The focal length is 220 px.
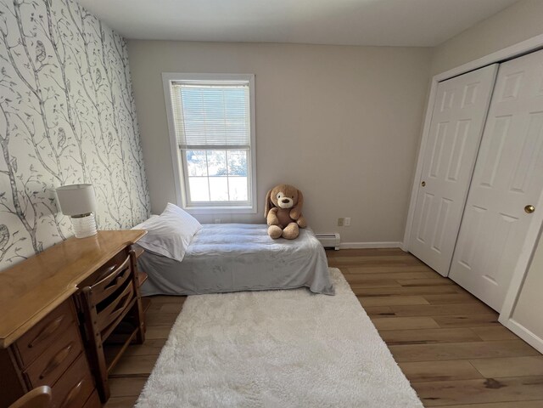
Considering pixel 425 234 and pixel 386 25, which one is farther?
pixel 425 234

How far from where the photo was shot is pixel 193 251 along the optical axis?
2045 millimetres

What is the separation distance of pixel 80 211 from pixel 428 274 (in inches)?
127

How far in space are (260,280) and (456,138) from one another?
2.41 metres

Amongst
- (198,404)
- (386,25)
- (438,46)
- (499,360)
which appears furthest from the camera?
(438,46)

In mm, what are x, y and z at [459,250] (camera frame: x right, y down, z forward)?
(1893, 466, 2193)

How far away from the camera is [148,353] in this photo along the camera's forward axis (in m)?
1.51

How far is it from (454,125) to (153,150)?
3.26 meters

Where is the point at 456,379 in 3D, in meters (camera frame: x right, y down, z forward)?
(1.15, 1.09, 1.35)

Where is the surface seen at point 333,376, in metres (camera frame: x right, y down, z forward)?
(0.38, 1.06, 1.34)

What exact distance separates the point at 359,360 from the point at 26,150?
2455 millimetres

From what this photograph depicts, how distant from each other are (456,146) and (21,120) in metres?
3.44

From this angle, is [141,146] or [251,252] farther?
[141,146]

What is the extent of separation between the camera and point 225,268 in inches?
81.0

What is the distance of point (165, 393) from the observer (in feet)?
4.10

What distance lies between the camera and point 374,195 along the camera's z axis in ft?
9.29

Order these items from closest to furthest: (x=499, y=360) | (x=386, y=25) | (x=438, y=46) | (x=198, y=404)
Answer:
(x=198, y=404)
(x=499, y=360)
(x=386, y=25)
(x=438, y=46)

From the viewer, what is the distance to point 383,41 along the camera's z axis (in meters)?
2.27

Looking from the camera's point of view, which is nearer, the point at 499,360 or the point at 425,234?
the point at 499,360

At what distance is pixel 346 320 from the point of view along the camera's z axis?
1.77 m

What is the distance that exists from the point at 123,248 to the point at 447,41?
11.4 ft

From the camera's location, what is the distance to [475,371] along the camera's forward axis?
1400 mm

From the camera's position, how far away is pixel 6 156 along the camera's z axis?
1197mm
